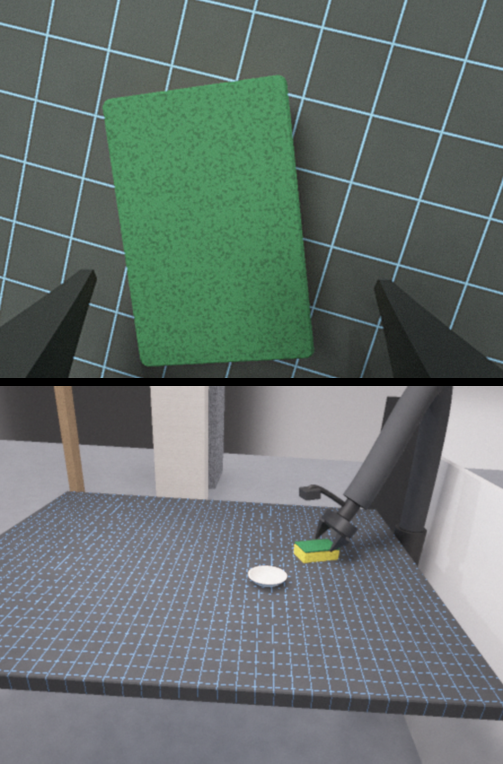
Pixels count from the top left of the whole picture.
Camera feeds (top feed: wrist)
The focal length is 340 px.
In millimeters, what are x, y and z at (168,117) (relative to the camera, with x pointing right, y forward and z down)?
(-28, 112, -24)

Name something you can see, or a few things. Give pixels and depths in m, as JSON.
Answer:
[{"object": "sponge", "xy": [211, 222], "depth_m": 0.115}]

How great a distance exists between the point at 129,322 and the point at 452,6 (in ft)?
0.621

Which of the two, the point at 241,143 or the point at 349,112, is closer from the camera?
the point at 241,143

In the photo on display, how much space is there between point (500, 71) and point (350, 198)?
0.074 metres

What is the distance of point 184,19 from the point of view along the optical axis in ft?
0.460

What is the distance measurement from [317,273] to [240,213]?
0.055m

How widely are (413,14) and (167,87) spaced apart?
102mm

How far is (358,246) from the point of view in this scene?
0.479ft

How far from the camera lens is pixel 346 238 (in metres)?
0.146

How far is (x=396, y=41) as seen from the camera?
13.7 centimetres

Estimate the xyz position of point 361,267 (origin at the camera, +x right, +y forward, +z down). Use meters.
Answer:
(0.047, 0.147, 0.034)

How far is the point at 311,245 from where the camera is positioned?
0.482ft

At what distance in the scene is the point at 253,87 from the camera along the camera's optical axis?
110mm

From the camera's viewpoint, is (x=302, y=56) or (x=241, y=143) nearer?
(x=241, y=143)

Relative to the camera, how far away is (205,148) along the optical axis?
0.113m

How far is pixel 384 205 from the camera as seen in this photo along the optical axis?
0.144 m

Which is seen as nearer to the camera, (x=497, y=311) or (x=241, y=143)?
(x=241, y=143)
